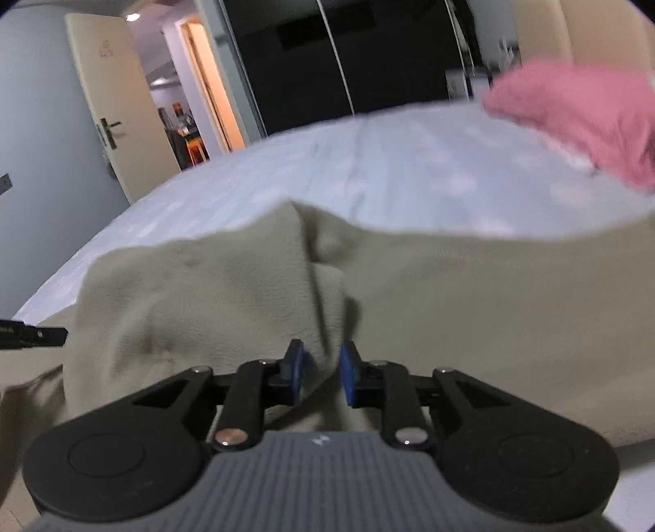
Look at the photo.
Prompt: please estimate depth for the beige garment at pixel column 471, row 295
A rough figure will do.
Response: 0.21m

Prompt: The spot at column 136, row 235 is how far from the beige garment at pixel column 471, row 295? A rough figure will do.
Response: 0.82m

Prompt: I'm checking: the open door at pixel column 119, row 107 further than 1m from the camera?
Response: Yes

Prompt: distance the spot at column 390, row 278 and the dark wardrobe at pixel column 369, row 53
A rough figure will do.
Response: 2.34m

